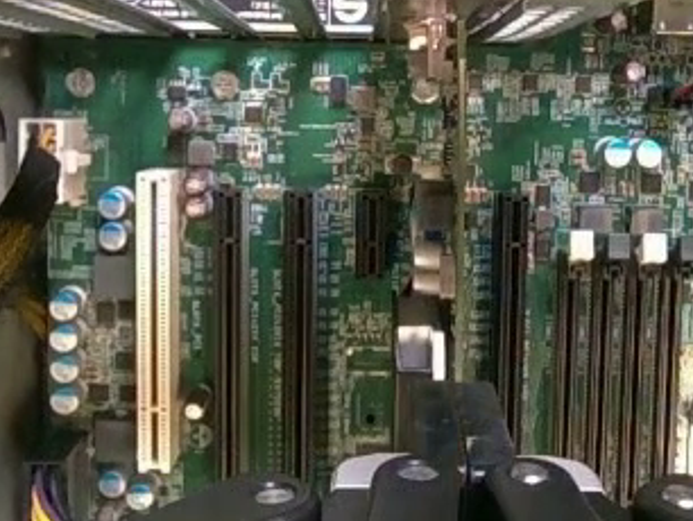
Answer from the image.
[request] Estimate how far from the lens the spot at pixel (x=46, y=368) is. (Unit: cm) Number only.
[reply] 28.1
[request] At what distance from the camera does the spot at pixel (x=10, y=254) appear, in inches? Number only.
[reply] 7.8
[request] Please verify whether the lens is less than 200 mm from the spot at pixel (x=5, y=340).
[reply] No.
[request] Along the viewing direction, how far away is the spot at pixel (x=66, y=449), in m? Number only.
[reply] 0.258
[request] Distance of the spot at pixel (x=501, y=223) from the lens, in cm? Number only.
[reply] 25.8
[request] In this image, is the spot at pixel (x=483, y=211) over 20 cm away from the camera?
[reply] Yes.
